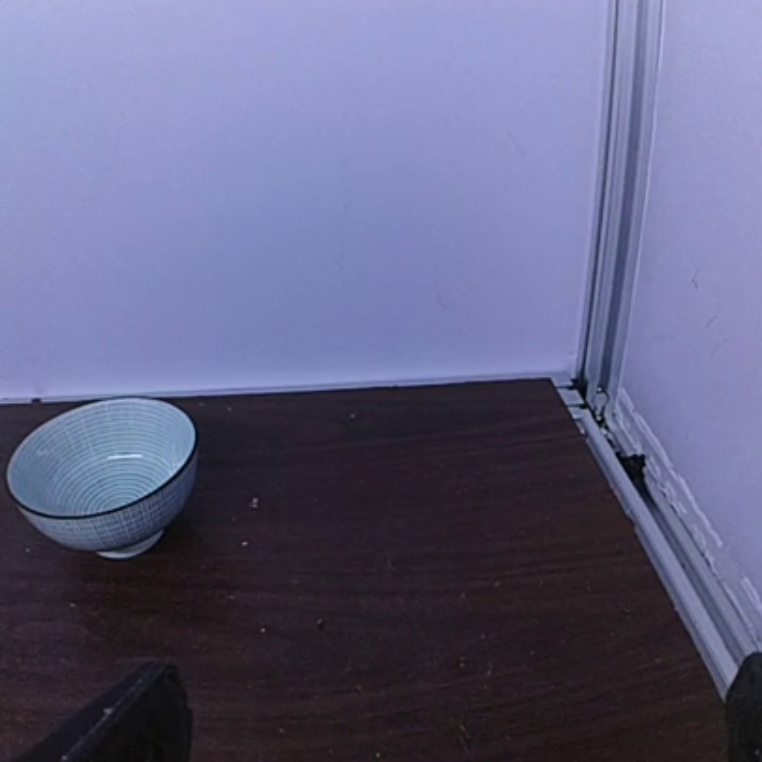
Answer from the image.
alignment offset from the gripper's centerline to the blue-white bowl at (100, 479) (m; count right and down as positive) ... -0.21, 0.11
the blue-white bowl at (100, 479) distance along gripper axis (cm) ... 22
